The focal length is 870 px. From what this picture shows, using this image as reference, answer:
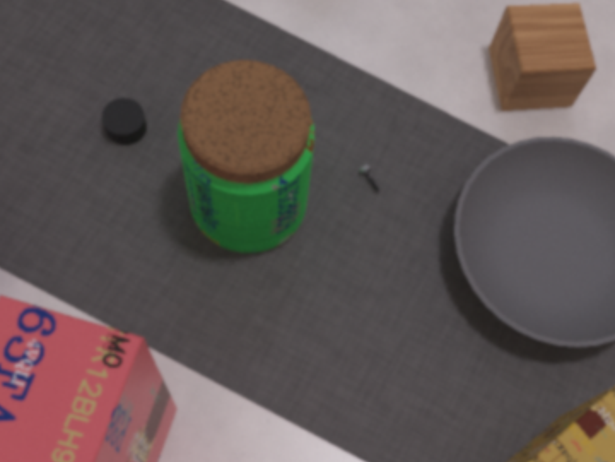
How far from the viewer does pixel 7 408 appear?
0.337m

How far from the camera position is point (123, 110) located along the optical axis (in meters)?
0.543

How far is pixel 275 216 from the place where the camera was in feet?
1.575

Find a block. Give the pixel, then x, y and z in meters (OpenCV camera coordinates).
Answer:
(540, 57), at (0.145, -0.108, 0.533)

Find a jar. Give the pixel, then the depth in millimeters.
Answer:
(246, 154), 431 millimeters

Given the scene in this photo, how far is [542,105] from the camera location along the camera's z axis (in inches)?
22.47

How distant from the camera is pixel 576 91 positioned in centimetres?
55.8

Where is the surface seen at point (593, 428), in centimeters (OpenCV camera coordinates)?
(13.6, 9.4, 40.2)

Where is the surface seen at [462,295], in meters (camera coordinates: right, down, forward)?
(0.094, 0.039, 0.524)

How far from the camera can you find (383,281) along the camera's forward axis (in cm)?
52.5

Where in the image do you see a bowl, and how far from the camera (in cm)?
(564, 242), 53.6 cm

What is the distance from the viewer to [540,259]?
531 millimetres

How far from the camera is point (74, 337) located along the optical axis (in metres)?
0.349
